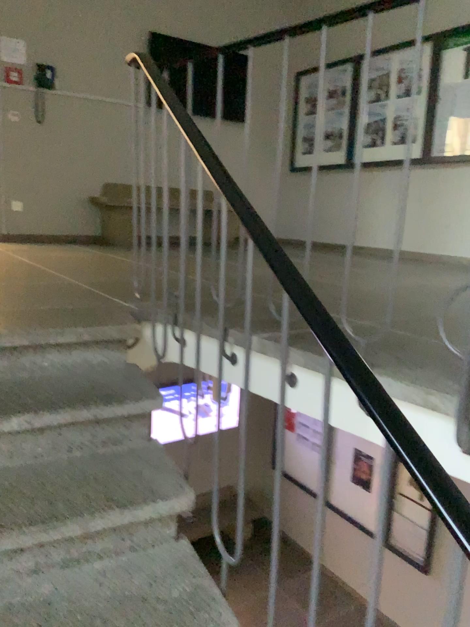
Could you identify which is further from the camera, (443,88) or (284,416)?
(443,88)

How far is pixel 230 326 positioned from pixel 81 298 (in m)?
0.68

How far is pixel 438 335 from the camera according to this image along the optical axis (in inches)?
70.6

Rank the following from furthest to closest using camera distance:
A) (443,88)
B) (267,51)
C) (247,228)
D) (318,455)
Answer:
(443,88) > (267,51) > (247,228) > (318,455)

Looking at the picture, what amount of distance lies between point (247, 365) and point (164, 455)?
1.59ft

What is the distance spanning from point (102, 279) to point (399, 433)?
240 centimetres

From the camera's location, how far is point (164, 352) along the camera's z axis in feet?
6.55

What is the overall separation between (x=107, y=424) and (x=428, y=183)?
4.12 m

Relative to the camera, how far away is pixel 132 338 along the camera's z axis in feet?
6.18

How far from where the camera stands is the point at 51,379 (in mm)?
1683

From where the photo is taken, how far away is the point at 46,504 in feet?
4.31

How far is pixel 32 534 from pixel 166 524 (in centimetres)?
36

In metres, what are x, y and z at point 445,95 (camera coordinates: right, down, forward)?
(1.84, -1.83, 4.54)

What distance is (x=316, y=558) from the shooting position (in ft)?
3.03

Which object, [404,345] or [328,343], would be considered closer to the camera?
[328,343]

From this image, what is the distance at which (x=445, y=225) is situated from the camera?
4.76m

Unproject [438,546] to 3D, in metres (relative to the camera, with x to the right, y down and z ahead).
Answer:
(0.26, 0.30, 0.66)

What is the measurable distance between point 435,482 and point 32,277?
7.98 feet

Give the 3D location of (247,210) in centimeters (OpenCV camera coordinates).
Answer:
(3, -20, 107)

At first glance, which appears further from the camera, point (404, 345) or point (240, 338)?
point (240, 338)

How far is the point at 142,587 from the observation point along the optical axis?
49.6 inches

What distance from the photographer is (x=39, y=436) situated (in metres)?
1.52

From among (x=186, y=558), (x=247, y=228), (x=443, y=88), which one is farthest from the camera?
(x=443, y=88)
